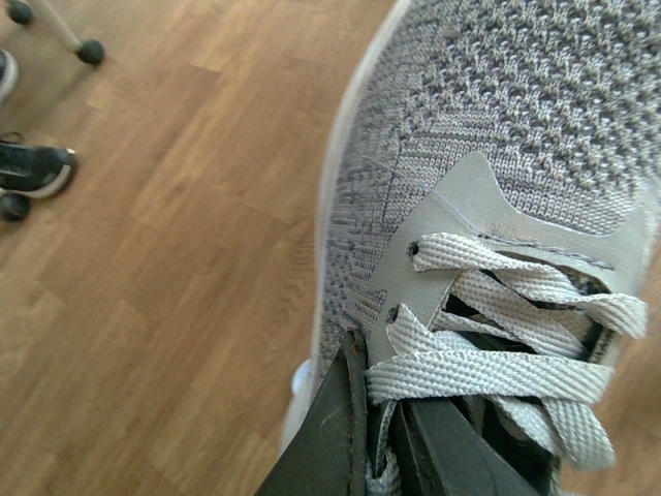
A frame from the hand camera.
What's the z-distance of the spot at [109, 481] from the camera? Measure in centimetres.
58.9 cm

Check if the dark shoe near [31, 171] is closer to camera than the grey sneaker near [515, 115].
no

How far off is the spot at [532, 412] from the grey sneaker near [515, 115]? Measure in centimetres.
6.5 cm

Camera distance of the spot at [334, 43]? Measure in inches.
32.8 in

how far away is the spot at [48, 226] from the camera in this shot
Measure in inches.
33.8 in

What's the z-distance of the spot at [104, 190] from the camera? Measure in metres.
0.849 m

